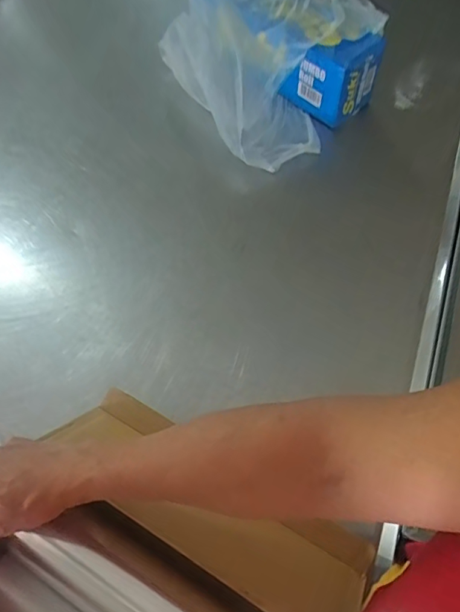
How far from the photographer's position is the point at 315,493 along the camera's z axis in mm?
302

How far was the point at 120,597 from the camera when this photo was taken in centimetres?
40.8

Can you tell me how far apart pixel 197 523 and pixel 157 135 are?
610 mm

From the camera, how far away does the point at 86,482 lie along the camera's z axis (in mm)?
367

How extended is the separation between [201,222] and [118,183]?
15.3 cm

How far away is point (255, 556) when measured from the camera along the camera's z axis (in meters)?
0.41

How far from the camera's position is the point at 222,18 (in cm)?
74.6

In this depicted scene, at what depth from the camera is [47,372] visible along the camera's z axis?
0.61 meters

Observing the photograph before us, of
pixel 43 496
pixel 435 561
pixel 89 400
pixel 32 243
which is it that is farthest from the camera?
pixel 32 243

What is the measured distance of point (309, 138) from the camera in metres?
0.74

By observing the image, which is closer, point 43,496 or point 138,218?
point 43,496

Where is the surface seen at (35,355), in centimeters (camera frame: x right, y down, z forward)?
(-26.5, 6.9, 62.1)

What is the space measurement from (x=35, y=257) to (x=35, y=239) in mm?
31

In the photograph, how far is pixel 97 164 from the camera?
76.3 cm

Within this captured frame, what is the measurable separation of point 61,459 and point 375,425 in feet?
0.89

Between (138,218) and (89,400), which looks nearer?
(89,400)

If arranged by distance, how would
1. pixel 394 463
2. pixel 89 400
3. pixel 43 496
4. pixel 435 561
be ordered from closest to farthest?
pixel 394 463, pixel 435 561, pixel 43 496, pixel 89 400

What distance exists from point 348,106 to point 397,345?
0.40 metres

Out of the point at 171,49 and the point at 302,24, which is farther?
the point at 171,49

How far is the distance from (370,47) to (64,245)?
0.56 metres

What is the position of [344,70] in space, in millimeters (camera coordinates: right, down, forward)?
(172, -351, 707)

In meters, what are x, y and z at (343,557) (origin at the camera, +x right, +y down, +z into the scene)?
(0.118, 0.262, 0.452)

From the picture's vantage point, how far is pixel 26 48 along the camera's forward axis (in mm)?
1158
